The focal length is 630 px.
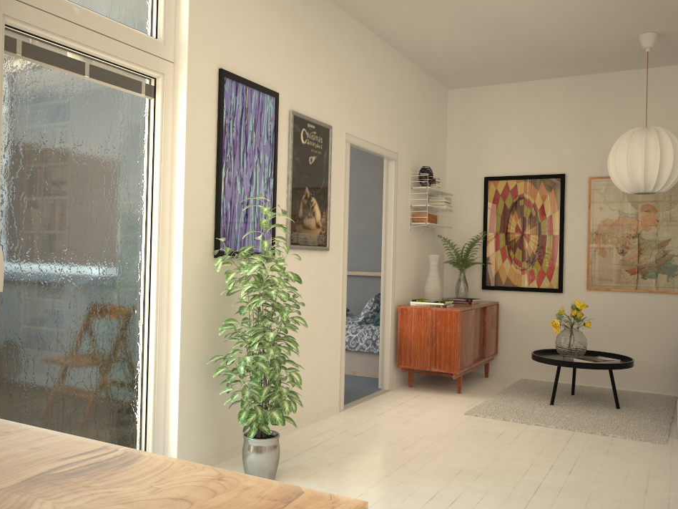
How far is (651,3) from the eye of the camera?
14.2ft

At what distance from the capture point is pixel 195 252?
127 inches

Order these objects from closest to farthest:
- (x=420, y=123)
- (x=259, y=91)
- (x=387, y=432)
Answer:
(x=259, y=91)
(x=387, y=432)
(x=420, y=123)

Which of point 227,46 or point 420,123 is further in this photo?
point 420,123

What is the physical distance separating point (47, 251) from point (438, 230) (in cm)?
442

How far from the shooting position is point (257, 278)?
3156 millimetres

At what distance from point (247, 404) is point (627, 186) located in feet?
11.2

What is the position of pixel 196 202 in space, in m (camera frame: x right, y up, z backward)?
(-0.72, 0.26, -3.22)

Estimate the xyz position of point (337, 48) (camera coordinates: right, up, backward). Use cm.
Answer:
(-1, 146, -450)

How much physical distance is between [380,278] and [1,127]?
16.2 feet

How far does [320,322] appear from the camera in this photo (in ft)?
14.3

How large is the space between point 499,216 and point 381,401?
7.80 feet

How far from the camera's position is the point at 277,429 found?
3903 mm

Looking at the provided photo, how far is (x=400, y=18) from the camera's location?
4693 millimetres

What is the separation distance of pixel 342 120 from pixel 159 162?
181cm

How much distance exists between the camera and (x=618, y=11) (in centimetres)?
446

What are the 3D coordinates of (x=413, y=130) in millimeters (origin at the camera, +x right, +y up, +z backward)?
(674, 1126, -5771)

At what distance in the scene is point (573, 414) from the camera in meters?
4.61

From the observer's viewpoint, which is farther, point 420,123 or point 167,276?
point 420,123

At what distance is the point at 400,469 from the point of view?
11.1ft

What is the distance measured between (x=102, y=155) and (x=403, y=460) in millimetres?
2241

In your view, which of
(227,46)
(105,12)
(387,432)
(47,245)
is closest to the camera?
(47,245)

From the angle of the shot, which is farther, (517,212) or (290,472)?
(517,212)
